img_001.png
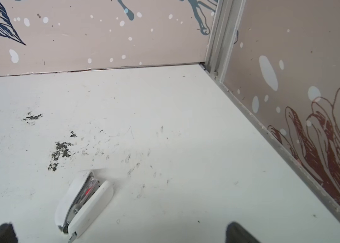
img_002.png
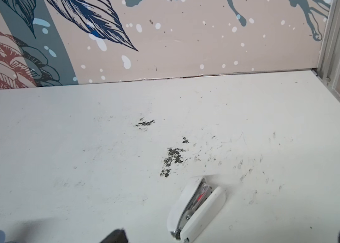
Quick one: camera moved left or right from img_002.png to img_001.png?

right

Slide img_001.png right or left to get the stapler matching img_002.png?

right

